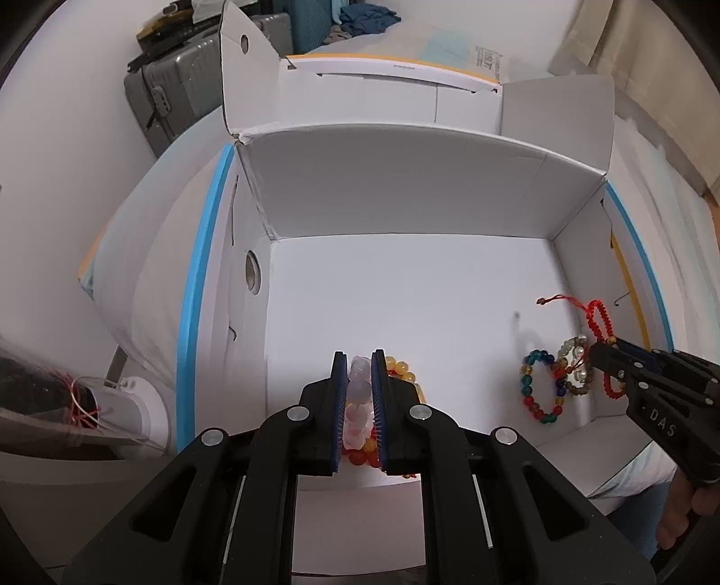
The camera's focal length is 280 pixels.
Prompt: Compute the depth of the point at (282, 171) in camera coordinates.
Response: It's roughly 18 cm from the lens.

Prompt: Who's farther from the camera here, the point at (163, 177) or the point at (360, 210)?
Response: The point at (163, 177) sits farther back.

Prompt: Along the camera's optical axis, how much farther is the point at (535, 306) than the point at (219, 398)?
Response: Something like 12 cm.

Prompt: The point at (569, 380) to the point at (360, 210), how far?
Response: Around 26 cm.

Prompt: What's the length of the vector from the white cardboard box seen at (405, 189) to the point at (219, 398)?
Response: Roughly 19 cm.

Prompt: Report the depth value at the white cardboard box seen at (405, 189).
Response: Its depth is about 21 cm.

